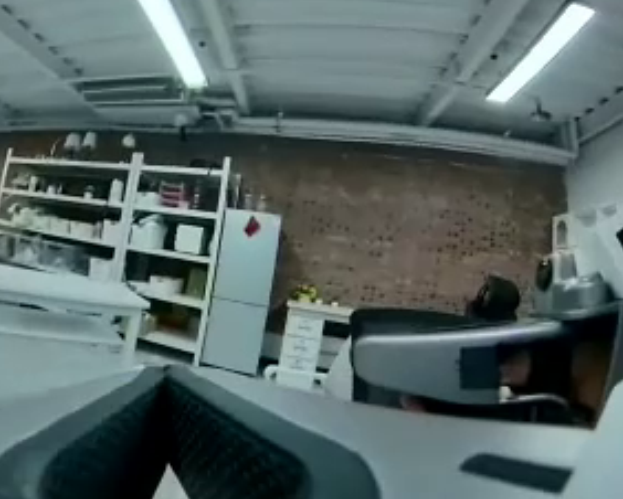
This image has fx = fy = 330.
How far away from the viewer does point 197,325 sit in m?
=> 3.19 m.
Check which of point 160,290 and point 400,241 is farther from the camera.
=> Point 400,241.
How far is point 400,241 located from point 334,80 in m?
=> 1.81 m.
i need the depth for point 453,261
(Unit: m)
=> 3.87 m.
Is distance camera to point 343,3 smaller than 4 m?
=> Yes.
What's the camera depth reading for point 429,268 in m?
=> 3.85 m.
